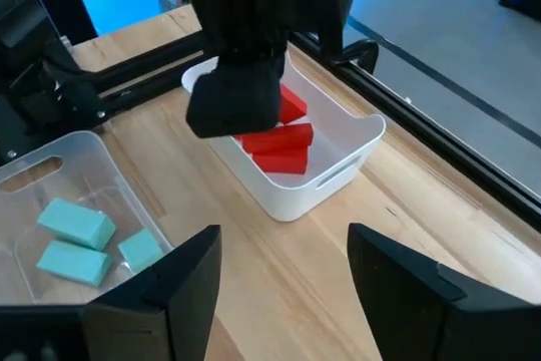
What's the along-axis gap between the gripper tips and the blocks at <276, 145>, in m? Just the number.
0.252
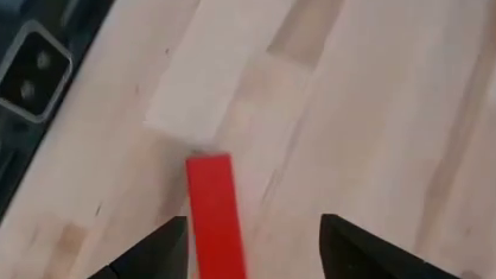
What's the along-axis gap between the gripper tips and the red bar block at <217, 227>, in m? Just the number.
0.084
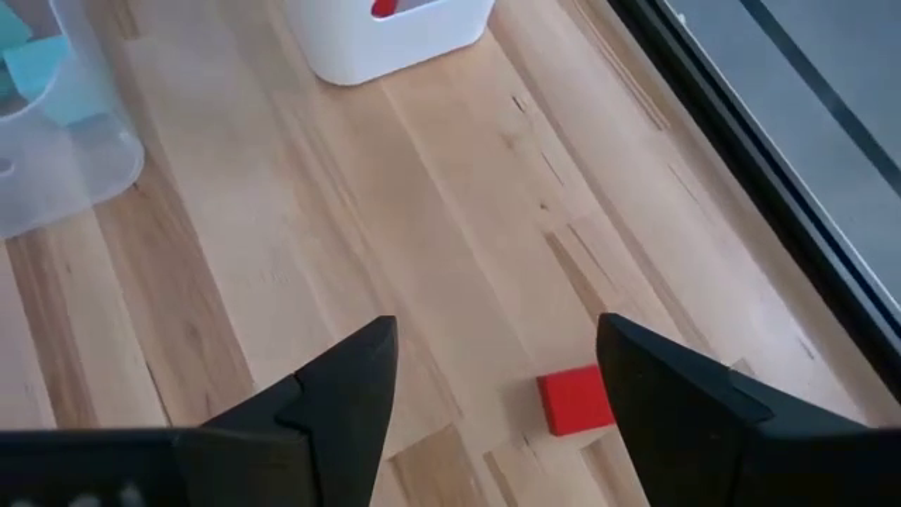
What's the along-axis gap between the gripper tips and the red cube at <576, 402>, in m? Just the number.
0.098
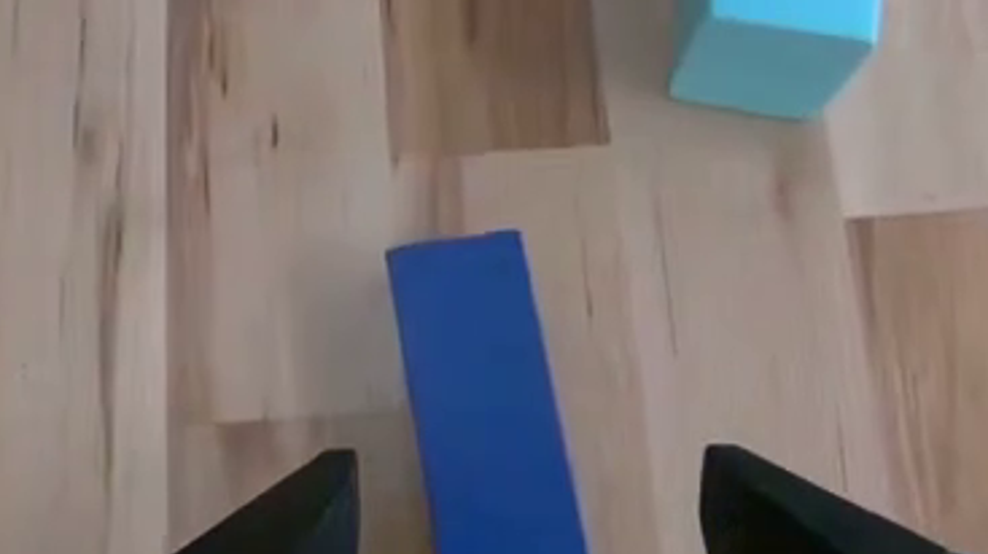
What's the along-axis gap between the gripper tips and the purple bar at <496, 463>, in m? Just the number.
0.034
